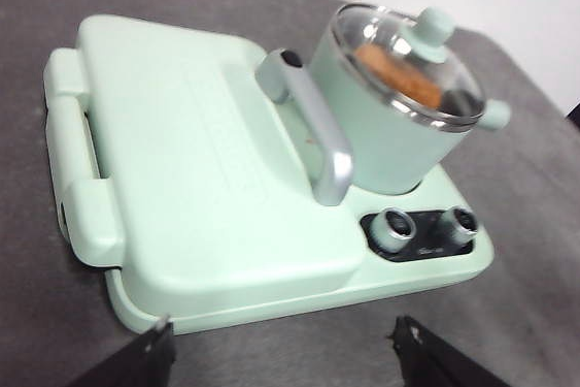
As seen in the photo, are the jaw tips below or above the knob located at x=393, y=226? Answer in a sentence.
In the photo, the jaw tips are below the knob located at x=393, y=226.
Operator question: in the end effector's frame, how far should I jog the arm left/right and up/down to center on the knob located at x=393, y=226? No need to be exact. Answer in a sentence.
The alignment correction needed for the knob located at x=393, y=226 in the gripper frame is 84 mm right and 64 mm down.
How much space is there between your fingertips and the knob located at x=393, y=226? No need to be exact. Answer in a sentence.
The gap from the gripper tips to the knob located at x=393, y=226 is around 266 mm.
